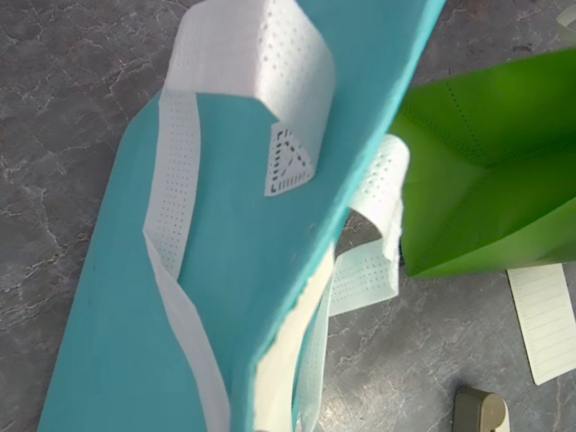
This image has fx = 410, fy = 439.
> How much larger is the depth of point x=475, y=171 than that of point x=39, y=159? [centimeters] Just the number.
9.9
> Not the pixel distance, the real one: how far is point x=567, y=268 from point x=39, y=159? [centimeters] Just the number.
48.5
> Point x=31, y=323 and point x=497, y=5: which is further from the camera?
point x=497, y=5
